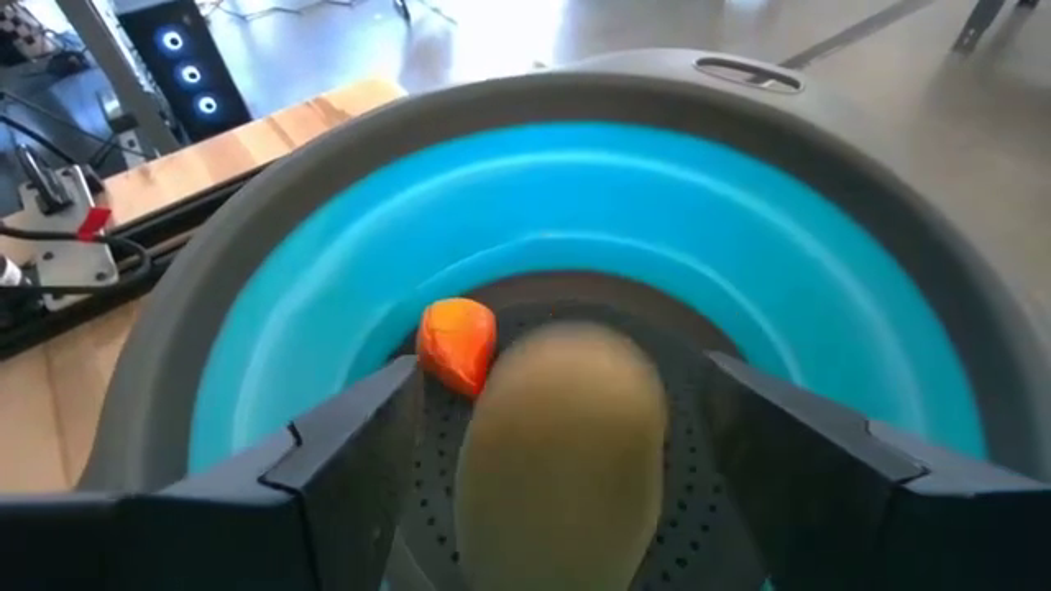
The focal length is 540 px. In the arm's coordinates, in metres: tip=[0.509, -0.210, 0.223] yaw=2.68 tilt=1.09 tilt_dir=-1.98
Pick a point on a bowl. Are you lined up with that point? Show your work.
Bowl: pixel (787, 230)
Where the gripper would land if it went straight down: (577, 439)
Error right in the image: about 0.070 m
Error up in the image: about 0.067 m
Image right, in the arm's axes = (cos(yaw), sin(yaw)) = (cos(2.68), sin(2.68)) = (-0.895, 0.445)
Image up, in the arm's axes = (-sin(yaw), cos(yaw)) = (-0.445, -0.895)
Move = error right * image right + error up * image up = 0.070 * (-0.895, 0.445) + 0.067 * (-0.445, -0.895) = (-0.092, -0.029) m
Target = tip + move = (0.509, -0.210) + (-0.092, -0.029) = (0.417, -0.239) m
Distance to move = sqrt((-0.092)^2 + (-0.029)^2) = 0.096 m
Lined up (within 0.02 m)? 0.096 >= 0.02, so no
